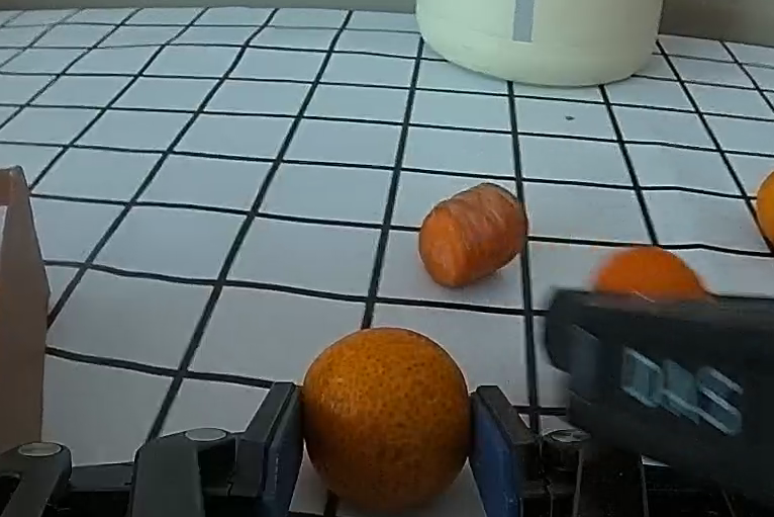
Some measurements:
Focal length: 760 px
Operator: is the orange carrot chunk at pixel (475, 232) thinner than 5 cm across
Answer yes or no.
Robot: Yes
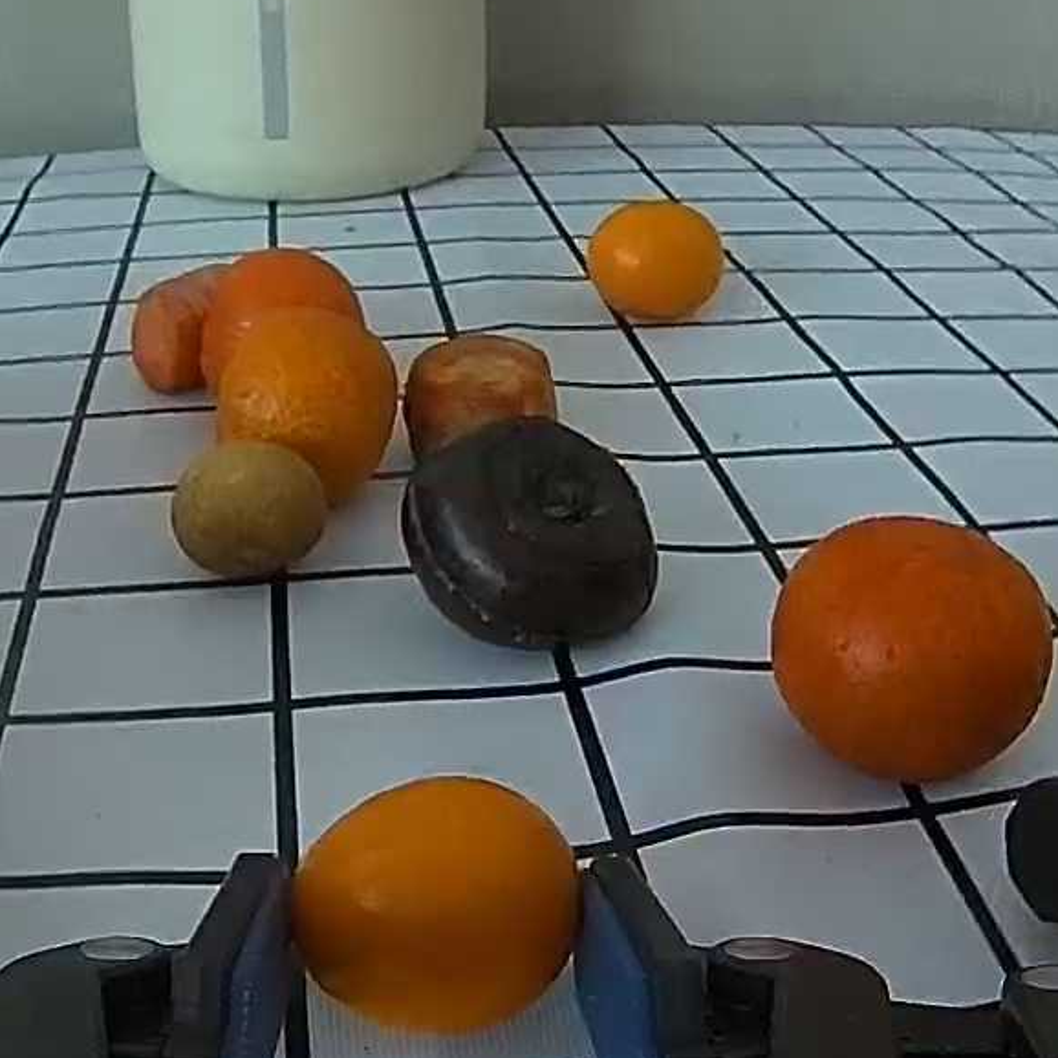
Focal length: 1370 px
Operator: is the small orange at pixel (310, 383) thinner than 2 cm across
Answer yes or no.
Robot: No
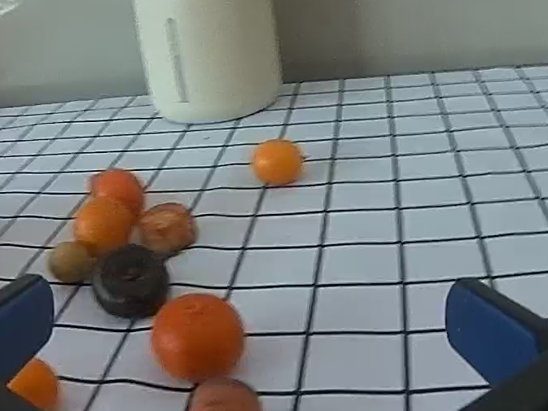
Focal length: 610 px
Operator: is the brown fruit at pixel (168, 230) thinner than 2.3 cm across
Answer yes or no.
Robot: No
